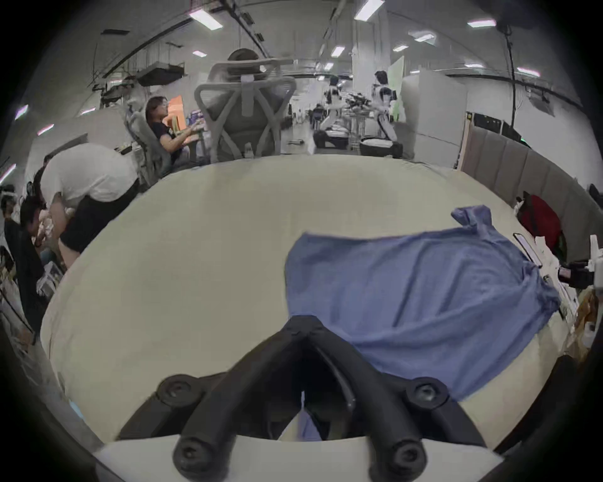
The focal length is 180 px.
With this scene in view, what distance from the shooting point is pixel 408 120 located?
7.657ft

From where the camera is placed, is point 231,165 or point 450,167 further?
point 450,167

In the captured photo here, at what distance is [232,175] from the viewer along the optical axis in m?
0.673

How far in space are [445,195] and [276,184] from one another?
0.604 m

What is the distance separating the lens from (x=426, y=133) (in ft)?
6.925

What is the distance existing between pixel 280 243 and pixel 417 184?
582 millimetres

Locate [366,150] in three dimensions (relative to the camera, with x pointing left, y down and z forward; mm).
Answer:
(-1021, -1447, 2500)

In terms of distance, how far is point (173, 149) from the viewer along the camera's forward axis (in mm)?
1039

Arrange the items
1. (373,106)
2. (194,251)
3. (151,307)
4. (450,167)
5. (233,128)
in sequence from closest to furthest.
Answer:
(151,307)
(194,251)
(233,128)
(373,106)
(450,167)

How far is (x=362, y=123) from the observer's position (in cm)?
291.2

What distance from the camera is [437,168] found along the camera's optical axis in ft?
2.592

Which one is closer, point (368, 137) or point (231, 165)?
point (231, 165)

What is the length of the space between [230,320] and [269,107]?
0.975 meters

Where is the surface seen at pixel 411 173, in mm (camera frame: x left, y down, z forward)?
(-491, -309, 673)

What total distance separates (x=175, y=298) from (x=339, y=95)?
3.698 metres

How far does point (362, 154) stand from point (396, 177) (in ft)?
7.936

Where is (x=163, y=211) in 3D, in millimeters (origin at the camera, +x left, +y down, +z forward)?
(466, -103, 481)

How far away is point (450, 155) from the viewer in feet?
7.226

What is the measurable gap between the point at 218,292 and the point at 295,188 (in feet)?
1.247

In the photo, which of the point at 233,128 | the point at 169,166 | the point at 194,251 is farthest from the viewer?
the point at 169,166

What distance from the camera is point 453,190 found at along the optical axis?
548 mm

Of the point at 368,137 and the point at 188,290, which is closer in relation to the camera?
the point at 188,290

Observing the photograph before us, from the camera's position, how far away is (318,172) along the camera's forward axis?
0.645m
